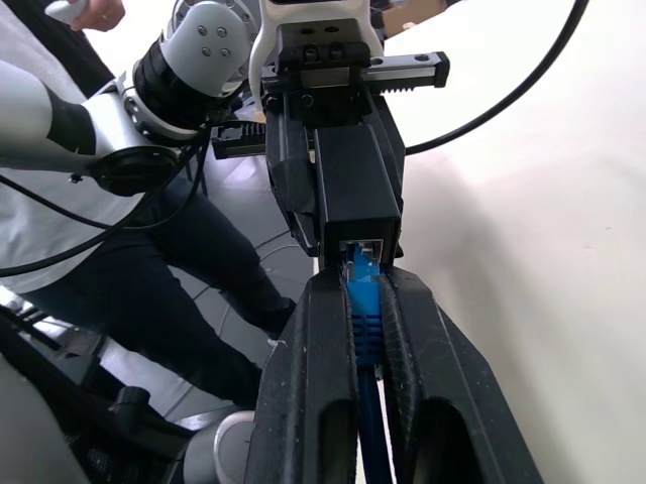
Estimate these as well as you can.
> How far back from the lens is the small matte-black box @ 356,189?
About 9.9 centimeters
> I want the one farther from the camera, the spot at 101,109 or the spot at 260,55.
The spot at 101,109
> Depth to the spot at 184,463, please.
About 39.5 centimeters
